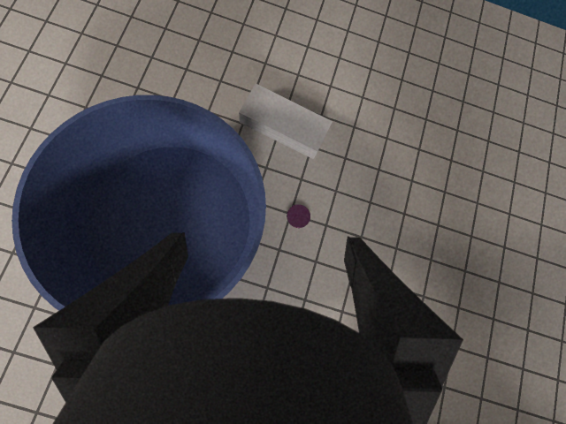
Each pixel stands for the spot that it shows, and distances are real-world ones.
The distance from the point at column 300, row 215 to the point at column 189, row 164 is 9.1 centimetres.
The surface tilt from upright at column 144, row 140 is 13°.
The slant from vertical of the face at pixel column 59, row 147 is 1°.
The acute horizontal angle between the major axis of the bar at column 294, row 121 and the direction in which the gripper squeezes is 24°.
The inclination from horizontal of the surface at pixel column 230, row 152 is 84°.
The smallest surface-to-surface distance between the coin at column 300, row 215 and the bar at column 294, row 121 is 3.9 centimetres.
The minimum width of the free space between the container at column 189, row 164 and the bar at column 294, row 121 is 3.0 centimetres.
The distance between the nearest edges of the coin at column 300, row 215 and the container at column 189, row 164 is 2.4 centimetres.
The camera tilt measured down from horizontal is 78°.
